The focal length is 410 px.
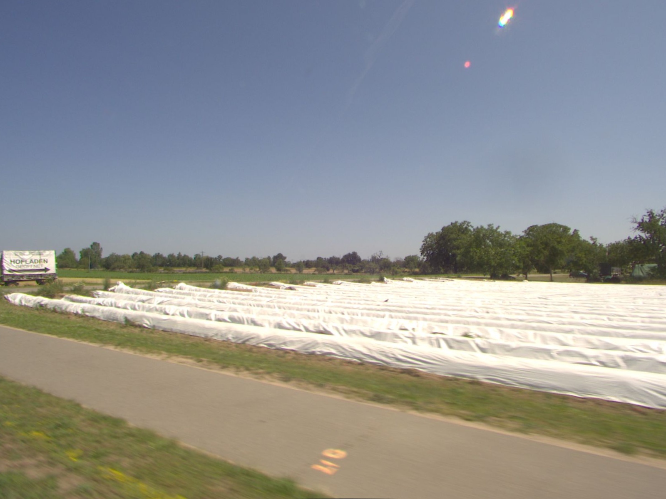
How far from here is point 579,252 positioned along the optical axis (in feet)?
188

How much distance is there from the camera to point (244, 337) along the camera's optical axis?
11490 millimetres

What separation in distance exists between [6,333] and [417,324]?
1146cm

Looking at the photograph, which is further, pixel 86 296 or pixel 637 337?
pixel 86 296

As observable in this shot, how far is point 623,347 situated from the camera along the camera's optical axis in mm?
9797

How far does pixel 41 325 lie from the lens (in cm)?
1197

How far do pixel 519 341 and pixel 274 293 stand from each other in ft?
61.6

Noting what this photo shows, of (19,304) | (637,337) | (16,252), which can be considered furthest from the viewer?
(16,252)

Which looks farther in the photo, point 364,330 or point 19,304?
point 19,304

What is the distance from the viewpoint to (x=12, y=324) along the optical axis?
12.4 metres

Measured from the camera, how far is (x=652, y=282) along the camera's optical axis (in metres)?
48.8

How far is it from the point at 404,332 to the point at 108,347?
822cm

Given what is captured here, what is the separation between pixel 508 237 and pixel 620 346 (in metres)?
56.0

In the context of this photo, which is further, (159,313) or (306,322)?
(159,313)

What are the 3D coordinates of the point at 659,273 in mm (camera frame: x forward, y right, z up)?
(51090, 41822, -2933)

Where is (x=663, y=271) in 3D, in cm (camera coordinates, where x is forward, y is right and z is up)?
(5091, 4219, -274)

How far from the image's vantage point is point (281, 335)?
10886 millimetres

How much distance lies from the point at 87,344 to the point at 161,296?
52.6ft

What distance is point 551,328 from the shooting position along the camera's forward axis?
12.6m

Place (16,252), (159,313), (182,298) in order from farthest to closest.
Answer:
(16,252)
(182,298)
(159,313)

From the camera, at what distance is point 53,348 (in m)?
8.70

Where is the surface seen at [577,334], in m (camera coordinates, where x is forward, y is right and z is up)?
(12.08, 7.40, -2.48)

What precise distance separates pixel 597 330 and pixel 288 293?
1865cm
